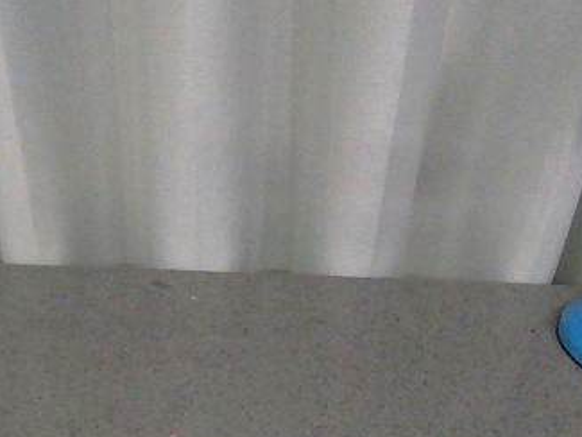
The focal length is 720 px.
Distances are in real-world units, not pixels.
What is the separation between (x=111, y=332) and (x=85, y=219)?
141 millimetres

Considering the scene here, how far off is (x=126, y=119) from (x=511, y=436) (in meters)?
0.388

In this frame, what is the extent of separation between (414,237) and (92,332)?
308 mm

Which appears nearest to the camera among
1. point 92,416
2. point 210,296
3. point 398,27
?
point 92,416

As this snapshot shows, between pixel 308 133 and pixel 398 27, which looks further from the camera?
pixel 308 133

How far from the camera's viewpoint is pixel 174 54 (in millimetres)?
562

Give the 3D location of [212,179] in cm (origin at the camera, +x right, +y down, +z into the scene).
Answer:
(-6.8, -3.2, 61.0)

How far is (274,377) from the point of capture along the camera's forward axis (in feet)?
1.679

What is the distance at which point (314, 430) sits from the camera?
1.516ft

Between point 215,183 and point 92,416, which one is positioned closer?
point 92,416

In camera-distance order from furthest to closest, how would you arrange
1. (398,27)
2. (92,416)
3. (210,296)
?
(210,296), (398,27), (92,416)

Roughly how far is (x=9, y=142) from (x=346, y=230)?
0.962 feet

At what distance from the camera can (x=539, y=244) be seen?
0.648 m

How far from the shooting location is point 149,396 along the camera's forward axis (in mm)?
482

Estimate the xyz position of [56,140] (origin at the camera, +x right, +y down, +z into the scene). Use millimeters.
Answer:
(-200, -66, 604)

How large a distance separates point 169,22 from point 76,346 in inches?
10.09

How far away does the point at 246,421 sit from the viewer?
46.4 centimetres

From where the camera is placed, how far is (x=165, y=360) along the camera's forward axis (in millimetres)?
520

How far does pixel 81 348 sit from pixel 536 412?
0.332 m

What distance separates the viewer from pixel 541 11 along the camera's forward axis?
0.584 meters

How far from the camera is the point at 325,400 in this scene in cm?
49.2

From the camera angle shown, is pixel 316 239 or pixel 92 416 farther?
pixel 316 239

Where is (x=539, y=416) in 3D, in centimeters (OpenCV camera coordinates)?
(17.2, 13.7, 49.8)
